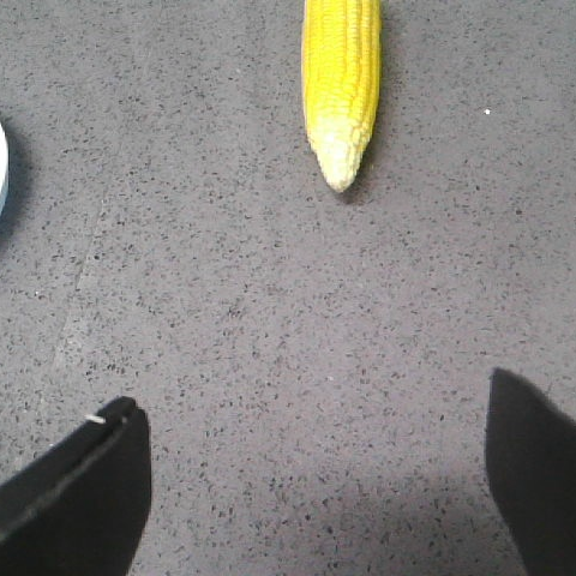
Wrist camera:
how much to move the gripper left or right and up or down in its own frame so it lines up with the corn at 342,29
0.014 meters right / 0.083 meters up
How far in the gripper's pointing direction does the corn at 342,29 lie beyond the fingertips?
0.283 meters
